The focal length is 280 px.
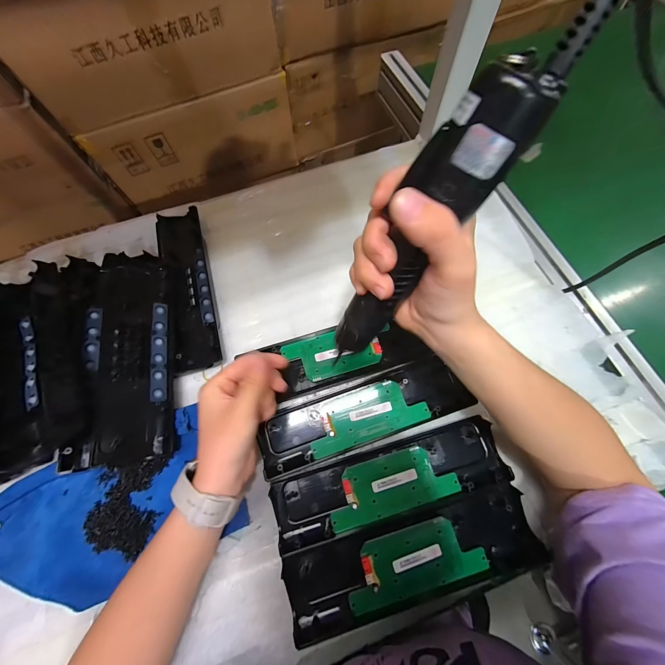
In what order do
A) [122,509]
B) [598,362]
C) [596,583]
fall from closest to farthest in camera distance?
[596,583] → [122,509] → [598,362]

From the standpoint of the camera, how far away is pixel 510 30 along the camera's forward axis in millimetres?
894

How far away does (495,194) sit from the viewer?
1.442 feet

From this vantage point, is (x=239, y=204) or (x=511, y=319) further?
(x=239, y=204)

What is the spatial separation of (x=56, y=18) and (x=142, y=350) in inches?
27.65

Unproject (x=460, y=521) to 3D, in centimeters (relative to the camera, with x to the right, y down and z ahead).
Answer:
(13.0, 19.2, 28.9)

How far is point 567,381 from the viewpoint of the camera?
0.351m

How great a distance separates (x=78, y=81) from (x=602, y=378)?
1.081m

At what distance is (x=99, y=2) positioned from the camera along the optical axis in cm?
53.3

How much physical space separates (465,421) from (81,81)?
3.218ft

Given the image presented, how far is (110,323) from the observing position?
335 mm

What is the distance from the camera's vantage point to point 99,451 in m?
0.276

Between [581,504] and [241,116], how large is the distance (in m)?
1.037

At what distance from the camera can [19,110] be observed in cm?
72.8

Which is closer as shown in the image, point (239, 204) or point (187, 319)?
point (187, 319)

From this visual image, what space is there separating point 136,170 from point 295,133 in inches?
18.96

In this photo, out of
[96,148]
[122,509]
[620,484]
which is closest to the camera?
[620,484]

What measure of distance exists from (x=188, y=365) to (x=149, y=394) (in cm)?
5.2

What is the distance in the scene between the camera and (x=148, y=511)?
0.302 metres

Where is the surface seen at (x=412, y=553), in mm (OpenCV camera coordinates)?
(78, 217, 279)

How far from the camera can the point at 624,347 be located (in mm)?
363

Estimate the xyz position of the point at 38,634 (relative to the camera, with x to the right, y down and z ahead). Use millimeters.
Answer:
(-279, 287, 270)

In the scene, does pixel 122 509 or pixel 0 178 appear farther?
pixel 0 178
